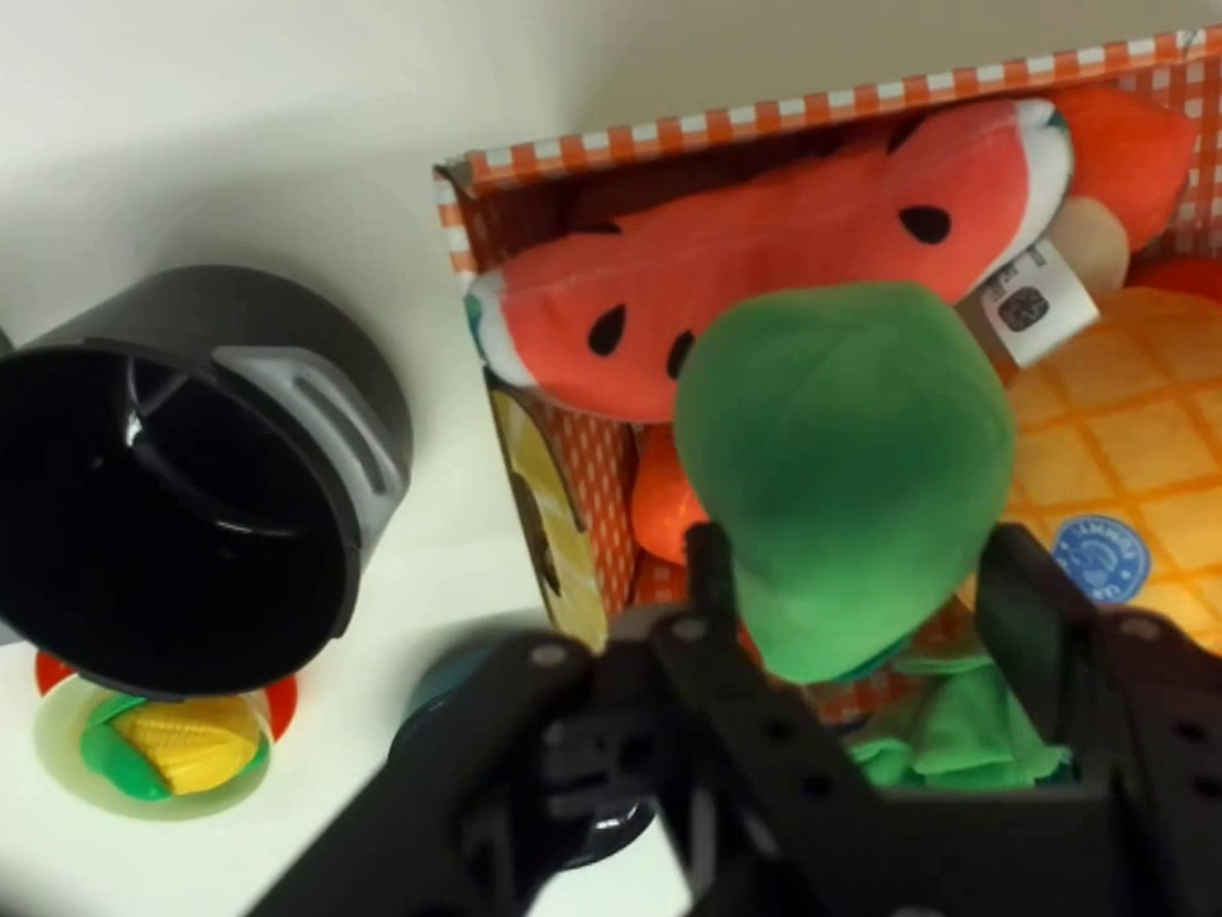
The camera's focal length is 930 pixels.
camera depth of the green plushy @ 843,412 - 6.0 in
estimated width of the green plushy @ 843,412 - 2.1 in
